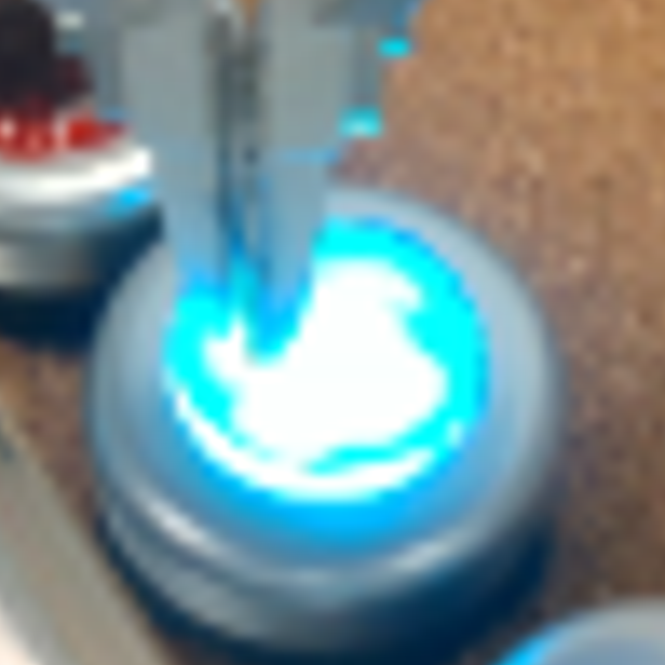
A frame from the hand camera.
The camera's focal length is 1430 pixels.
Pixel column 386, row 644 and pixel column 658, row 47: which of them is farther from the lens?
Pixel column 658, row 47

Pixel column 47, row 101 and pixel column 251, row 400: which of them is farther from the lens?
Pixel column 47, row 101

Pixel column 6, row 196 and pixel column 508, row 508: which of them is farther from the lens?
Pixel column 6, row 196

